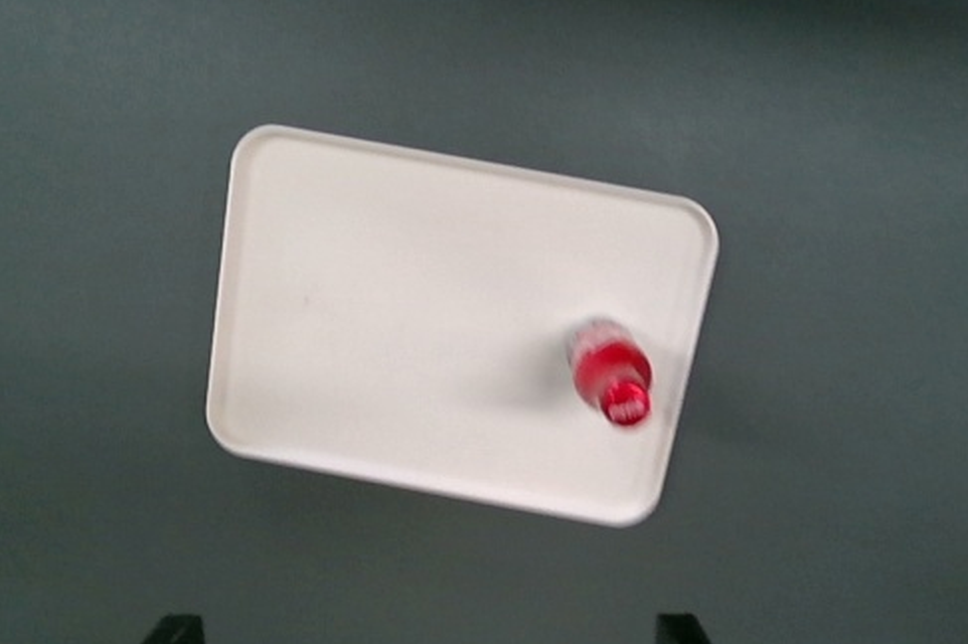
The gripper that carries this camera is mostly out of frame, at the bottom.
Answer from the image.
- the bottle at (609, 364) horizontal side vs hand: right
